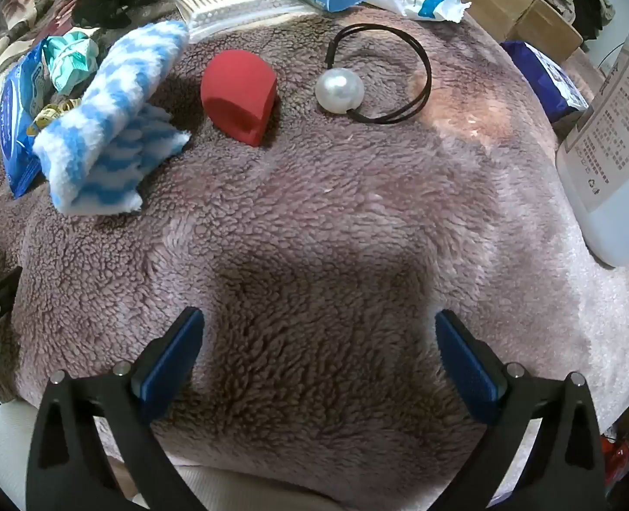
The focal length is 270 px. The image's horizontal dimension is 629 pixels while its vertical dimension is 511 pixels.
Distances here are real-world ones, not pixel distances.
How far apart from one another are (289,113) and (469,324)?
11.5 cm

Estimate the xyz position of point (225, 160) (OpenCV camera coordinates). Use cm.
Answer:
(-3.7, -3.9, 10.2)

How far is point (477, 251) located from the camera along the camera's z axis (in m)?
0.087

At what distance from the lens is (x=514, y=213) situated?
9.2cm

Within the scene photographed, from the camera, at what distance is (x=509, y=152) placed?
100 millimetres

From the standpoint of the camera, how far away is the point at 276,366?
0.260 ft

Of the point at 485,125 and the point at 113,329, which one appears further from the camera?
the point at 485,125

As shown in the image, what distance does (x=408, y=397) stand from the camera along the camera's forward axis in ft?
0.253

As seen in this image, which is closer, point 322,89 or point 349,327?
point 349,327

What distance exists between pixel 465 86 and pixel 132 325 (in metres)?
0.195

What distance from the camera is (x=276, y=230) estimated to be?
90mm

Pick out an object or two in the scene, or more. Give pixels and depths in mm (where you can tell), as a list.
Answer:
- red sponge (239,93): 92 mm
- striped cloth (110,114)
- large white plastic bottle (617,146)
- pearl hair tie (340,91)

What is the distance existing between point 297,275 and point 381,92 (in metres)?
0.097

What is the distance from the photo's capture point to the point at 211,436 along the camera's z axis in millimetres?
75

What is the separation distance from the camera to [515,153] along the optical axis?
0.101m

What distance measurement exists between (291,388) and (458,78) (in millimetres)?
169

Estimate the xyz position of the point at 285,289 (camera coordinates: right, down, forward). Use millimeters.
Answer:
(-9, 11, 85)
